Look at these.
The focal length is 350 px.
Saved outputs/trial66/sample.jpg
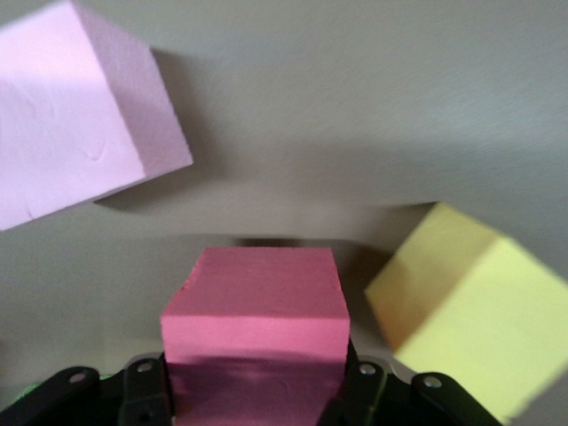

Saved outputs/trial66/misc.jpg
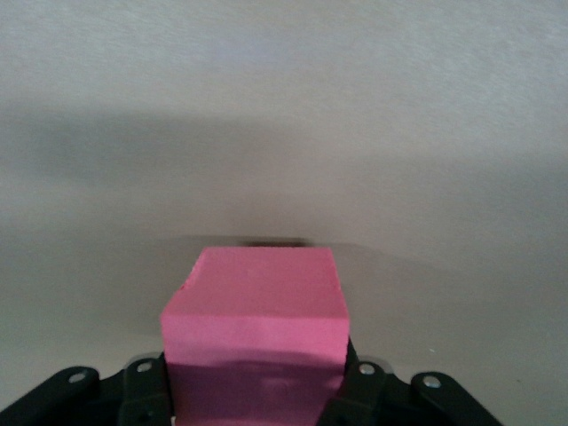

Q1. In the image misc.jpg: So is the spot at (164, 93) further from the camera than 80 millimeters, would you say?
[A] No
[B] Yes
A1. [B]

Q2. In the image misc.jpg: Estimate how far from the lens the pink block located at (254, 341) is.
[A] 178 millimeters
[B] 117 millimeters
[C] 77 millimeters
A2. [B]

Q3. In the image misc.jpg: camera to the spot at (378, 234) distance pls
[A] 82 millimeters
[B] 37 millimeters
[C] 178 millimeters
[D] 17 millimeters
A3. [C]

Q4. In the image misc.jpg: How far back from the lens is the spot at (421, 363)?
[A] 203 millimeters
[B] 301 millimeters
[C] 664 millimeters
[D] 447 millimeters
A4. [A]

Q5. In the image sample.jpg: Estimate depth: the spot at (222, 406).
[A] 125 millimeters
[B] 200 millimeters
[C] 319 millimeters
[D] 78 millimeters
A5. [A]

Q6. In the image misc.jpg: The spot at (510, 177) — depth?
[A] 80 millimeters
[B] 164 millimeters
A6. [B]

